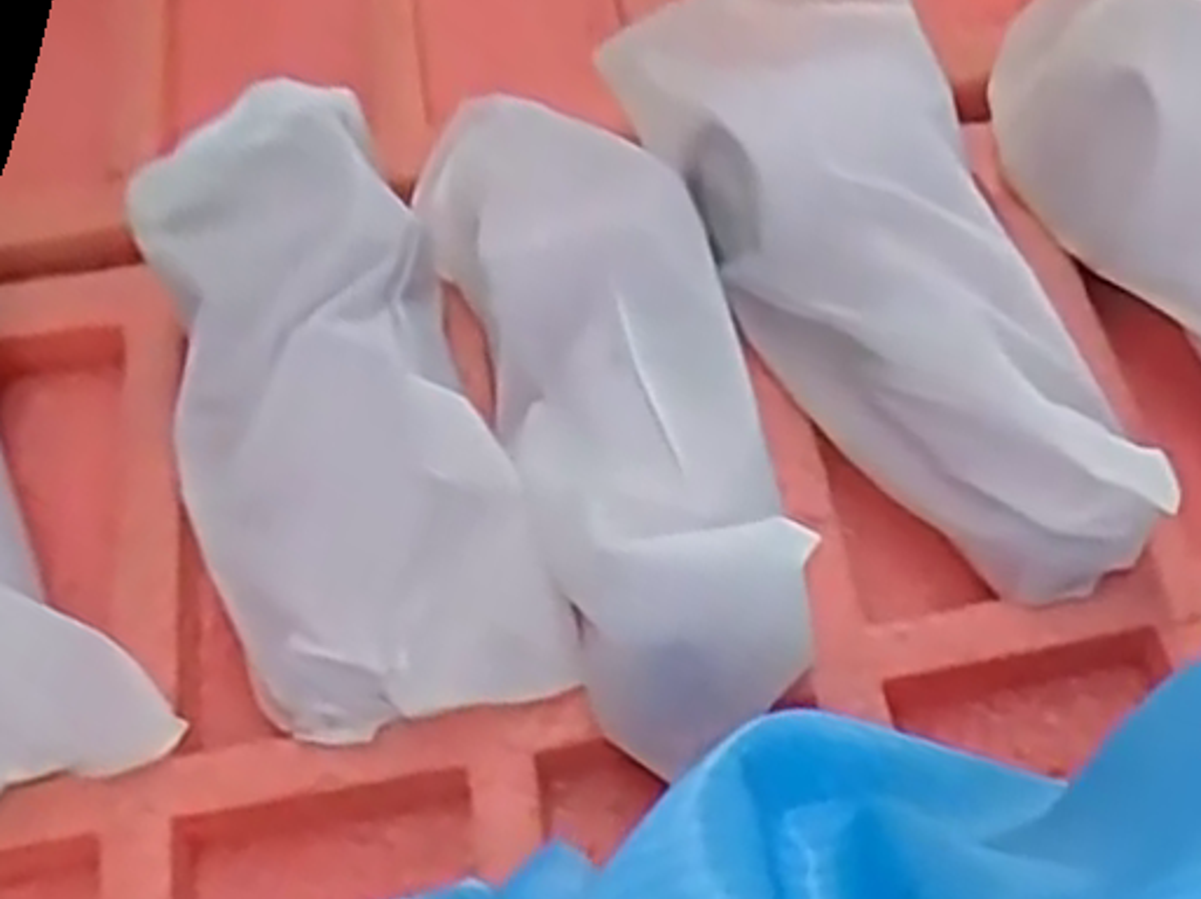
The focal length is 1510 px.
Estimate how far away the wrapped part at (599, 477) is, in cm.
37.0
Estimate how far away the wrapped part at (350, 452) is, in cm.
36.3
